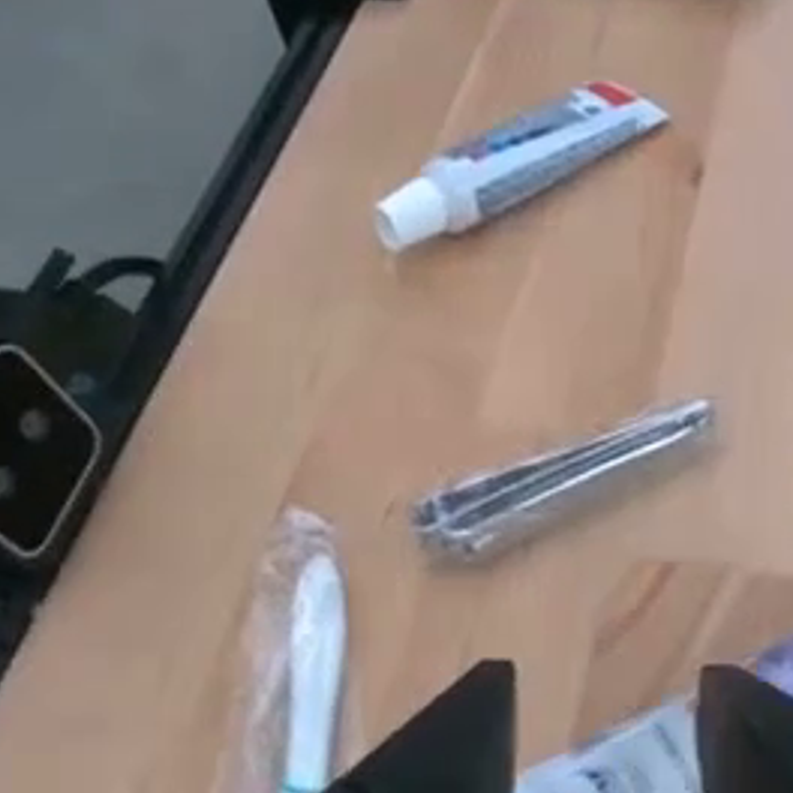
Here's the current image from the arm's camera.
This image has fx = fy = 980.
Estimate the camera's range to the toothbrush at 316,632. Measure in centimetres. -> 23.6 centimetres.
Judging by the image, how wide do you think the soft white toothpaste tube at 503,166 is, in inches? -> 0.9 inches.
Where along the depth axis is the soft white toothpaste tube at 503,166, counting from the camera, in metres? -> 0.296 metres.
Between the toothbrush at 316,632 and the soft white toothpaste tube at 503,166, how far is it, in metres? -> 0.154 metres.
